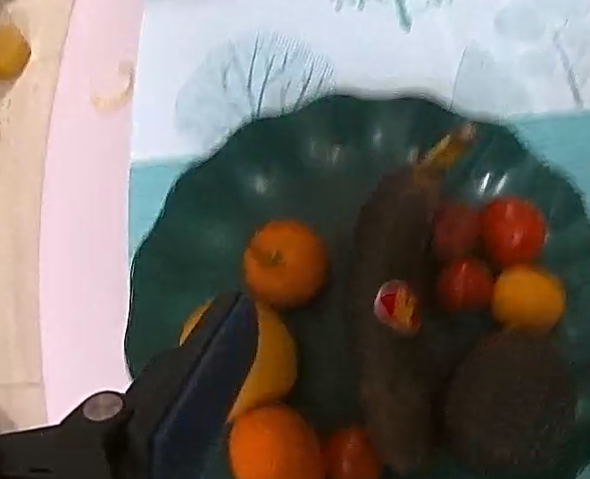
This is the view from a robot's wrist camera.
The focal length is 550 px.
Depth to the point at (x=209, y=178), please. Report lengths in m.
0.278 m.
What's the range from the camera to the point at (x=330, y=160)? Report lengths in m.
0.287 m.
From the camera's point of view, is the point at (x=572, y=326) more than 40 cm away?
No.
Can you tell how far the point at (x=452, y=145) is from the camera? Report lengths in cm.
23.9 cm.
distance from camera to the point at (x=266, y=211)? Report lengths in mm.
284 mm.
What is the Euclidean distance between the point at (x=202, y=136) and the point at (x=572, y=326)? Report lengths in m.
0.227 m.
